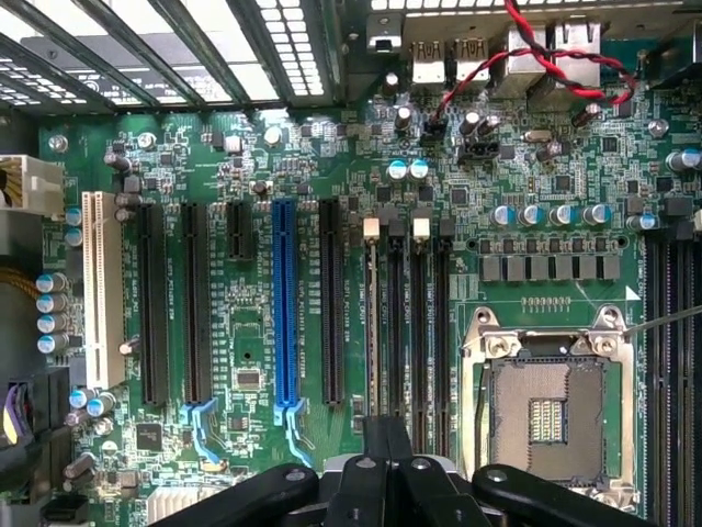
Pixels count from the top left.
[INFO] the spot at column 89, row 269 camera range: 18 cm
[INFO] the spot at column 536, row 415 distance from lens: 19 cm
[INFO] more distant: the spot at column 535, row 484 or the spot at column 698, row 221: the spot at column 698, row 221
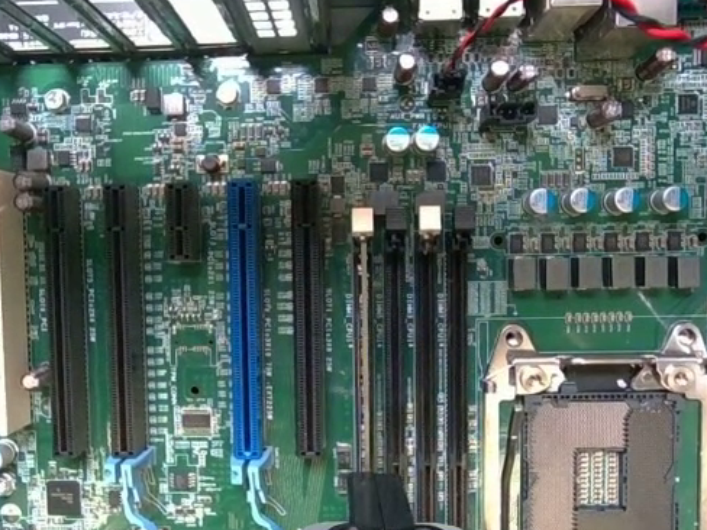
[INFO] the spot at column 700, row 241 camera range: 19 cm
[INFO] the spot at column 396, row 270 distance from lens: 19 cm
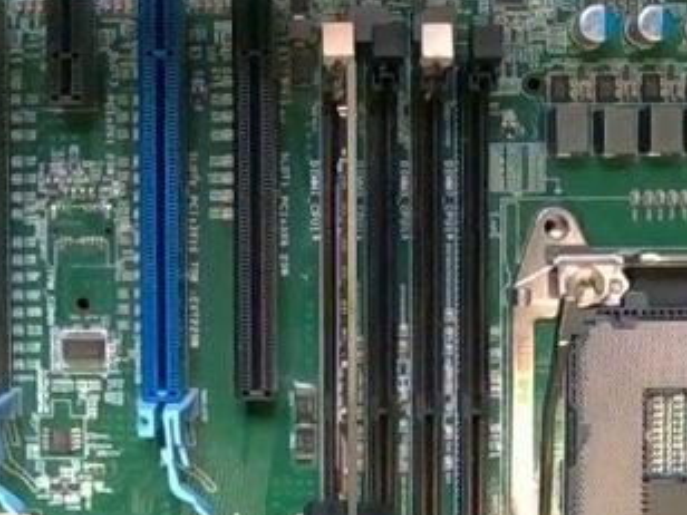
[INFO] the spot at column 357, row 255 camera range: 20 cm
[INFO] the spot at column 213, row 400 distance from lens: 20 cm
